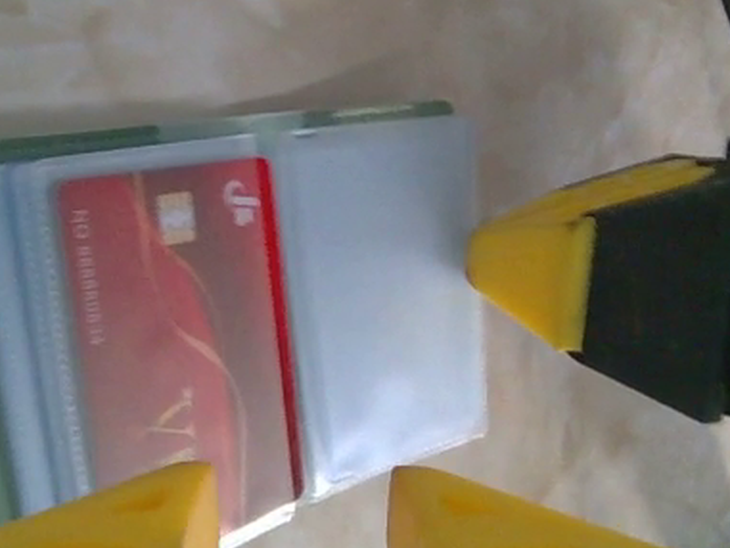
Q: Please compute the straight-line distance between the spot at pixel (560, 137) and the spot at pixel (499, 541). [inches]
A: 10 inches
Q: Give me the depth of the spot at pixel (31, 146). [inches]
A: 6 inches
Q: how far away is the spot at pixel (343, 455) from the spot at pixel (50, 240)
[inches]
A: 4 inches
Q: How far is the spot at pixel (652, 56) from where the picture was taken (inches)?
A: 14 inches
